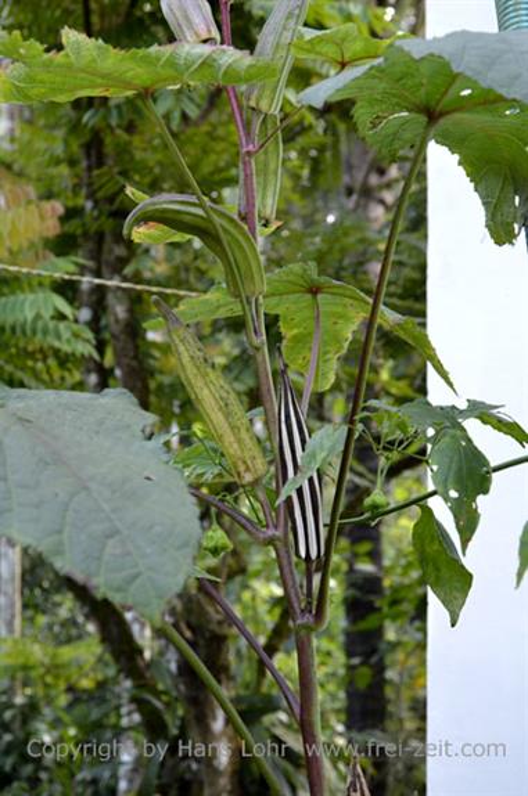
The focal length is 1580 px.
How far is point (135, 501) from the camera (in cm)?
89.2
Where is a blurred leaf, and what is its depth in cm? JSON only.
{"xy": [441, 564], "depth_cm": 116.8}
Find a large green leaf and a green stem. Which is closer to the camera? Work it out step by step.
Large green leaf: pixel (301, 319), depth: about 130.1 cm
Green stem: pixel (362, 378), depth: about 107.5 cm
Depths: 107.5 < 130.1
Closer: green stem
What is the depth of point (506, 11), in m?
1.237
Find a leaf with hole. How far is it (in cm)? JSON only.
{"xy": [460, 478], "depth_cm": 106.3}
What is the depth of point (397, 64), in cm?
100.0
